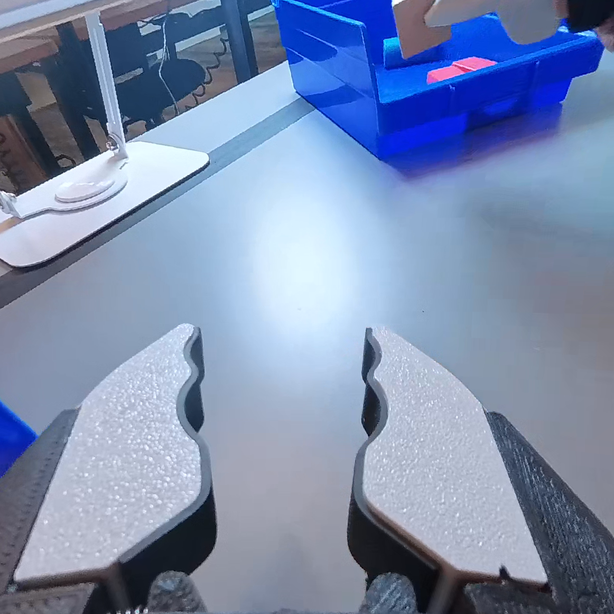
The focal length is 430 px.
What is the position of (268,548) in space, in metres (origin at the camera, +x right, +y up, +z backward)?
(-0.016, -0.097, -0.157)

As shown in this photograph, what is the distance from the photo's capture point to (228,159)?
1.530 feet

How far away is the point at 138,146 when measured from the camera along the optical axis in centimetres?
52.7

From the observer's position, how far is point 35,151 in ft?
5.62

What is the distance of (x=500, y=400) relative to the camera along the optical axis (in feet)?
0.65

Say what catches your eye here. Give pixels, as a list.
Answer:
- white tabletop document stand (35,158)

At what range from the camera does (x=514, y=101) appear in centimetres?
41.5

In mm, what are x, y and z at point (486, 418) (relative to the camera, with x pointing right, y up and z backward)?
(38, -25, -90)

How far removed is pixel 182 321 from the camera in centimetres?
27.3

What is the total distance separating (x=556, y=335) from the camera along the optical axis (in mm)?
223

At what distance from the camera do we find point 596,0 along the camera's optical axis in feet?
0.82
